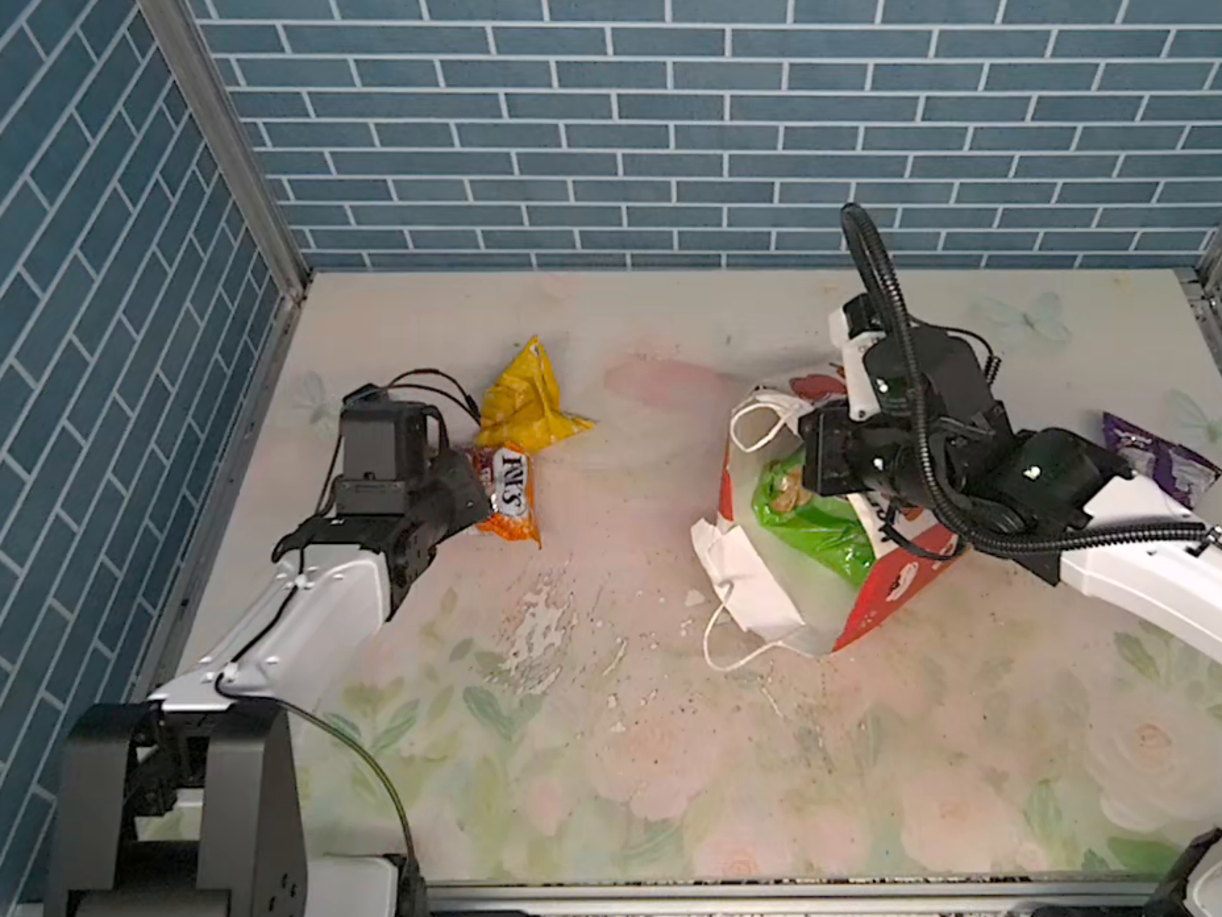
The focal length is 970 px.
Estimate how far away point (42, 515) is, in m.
0.820
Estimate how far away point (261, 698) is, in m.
0.469
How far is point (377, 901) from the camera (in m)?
0.633
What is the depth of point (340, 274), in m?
1.273
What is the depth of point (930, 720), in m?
0.882
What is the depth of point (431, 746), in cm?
86.6
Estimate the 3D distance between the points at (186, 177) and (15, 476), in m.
0.404
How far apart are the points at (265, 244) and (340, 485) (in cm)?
64.3
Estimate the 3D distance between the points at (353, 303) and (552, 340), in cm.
27.2
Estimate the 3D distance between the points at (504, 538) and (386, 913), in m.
0.356
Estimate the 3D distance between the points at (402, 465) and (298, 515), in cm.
38.0
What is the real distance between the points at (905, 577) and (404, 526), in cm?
40.8
